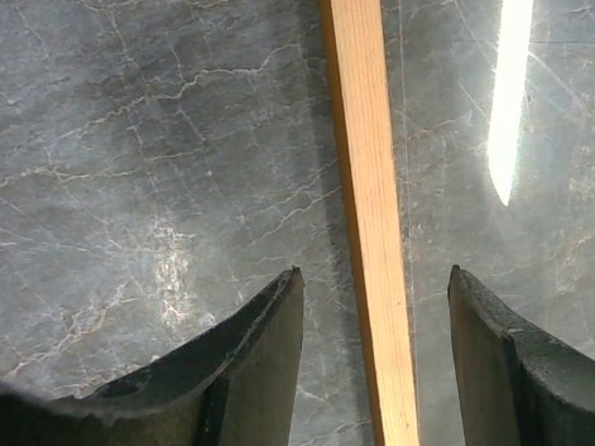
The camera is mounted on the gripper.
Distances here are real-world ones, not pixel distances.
direct distance pixel (372, 215)–pixel (339, 23): 7 centimetres
sensor-to-pixel (339, 23) distance: 17 centimetres
range pixel (311, 125) to pixel (571, 196): 12 centimetres
relative depth pixel (372, 215) wrt pixel (147, 403): 13 centimetres
camera-to-pixel (557, 176) distance: 22 centimetres
